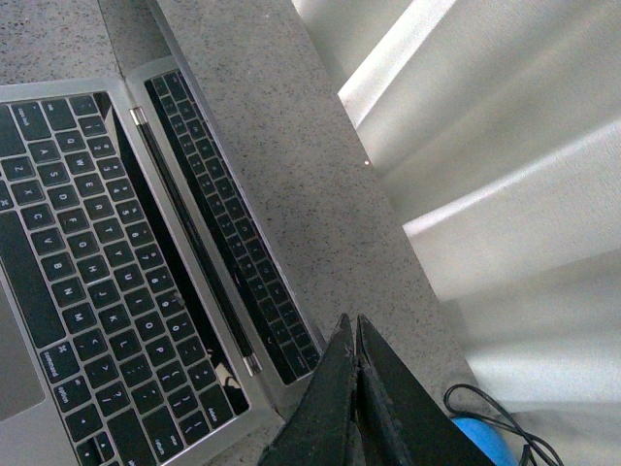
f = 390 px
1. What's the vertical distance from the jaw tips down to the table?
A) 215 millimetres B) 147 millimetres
A) 215 millimetres
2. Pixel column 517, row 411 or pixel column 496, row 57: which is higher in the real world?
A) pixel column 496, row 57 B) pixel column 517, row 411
A) pixel column 496, row 57
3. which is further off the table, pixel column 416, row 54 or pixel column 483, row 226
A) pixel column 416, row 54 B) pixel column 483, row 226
A) pixel column 416, row 54
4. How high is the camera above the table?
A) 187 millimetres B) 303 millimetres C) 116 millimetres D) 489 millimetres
B) 303 millimetres
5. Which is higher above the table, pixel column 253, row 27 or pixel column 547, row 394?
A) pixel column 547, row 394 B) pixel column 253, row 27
A) pixel column 547, row 394
